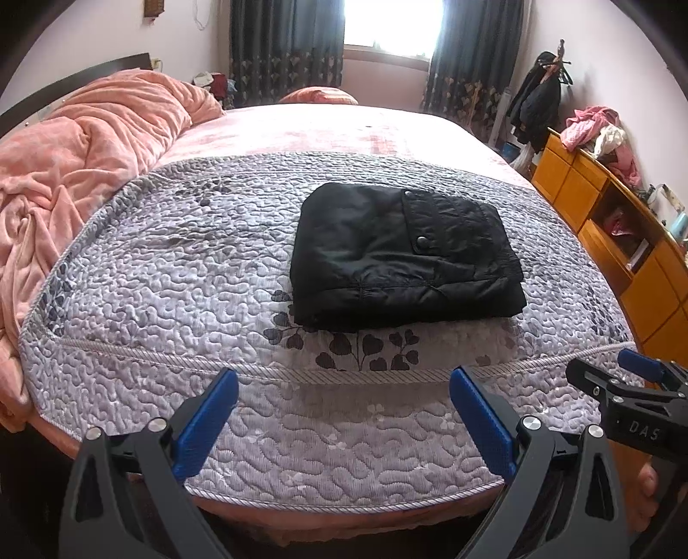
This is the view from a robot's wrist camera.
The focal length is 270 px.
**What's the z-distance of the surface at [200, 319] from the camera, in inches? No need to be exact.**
13 inches

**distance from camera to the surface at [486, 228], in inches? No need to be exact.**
14 inches

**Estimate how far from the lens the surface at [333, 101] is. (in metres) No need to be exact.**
1.45 metres

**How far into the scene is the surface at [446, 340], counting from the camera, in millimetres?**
330 millimetres

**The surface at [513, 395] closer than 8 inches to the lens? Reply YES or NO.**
NO

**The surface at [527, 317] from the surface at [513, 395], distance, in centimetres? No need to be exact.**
14 centimetres

